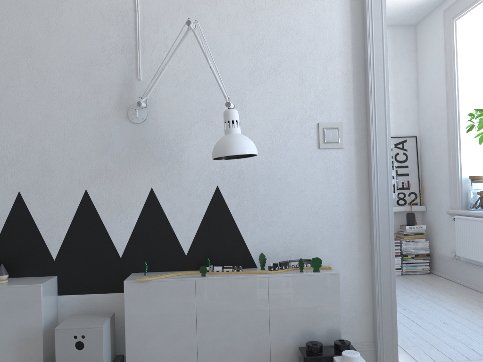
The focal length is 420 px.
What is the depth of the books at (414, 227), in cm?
480.0
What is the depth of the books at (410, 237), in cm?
481.5
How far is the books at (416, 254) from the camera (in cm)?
478.1
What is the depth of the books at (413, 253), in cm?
477.2
